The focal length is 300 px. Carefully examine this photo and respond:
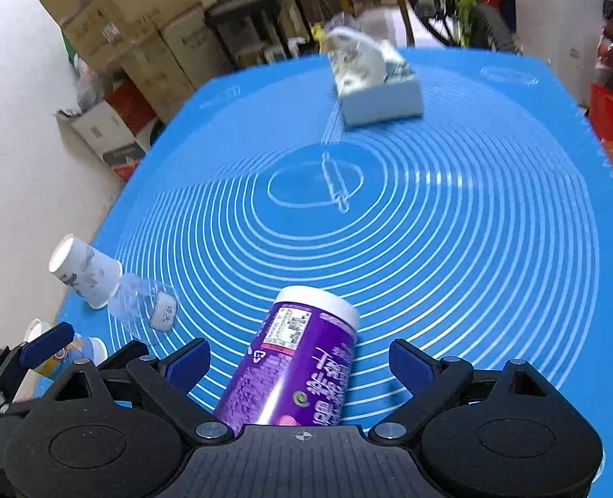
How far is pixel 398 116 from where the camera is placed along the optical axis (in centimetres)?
30.6

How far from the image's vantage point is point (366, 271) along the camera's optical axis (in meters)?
0.224

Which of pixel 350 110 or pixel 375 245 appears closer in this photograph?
pixel 375 245

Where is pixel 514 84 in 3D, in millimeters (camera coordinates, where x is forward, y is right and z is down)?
(299, 283, -232)

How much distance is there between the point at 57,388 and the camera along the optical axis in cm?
5.7

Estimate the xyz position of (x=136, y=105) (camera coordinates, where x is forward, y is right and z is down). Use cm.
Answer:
(83.5, -57.1, -50.2)

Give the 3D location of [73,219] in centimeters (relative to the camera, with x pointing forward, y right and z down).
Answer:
(101.5, -98.5, -15.0)

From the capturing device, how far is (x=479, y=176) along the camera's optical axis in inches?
9.39

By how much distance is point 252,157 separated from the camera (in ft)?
1.144

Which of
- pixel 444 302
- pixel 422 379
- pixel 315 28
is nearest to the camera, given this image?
pixel 422 379

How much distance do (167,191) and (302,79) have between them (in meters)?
0.270

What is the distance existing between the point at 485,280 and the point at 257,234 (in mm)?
197

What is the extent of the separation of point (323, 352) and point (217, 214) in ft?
0.703

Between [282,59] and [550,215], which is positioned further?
[282,59]

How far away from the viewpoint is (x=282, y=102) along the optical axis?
406 millimetres

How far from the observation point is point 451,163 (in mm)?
255

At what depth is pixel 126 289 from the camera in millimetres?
232

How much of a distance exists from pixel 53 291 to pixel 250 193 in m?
1.205

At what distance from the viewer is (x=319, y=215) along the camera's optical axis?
10.53 inches

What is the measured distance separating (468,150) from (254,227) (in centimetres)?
22.2

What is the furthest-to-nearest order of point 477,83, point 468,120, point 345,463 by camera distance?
point 477,83 → point 468,120 → point 345,463

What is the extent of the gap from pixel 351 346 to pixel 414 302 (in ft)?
0.212

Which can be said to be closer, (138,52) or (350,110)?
(350,110)
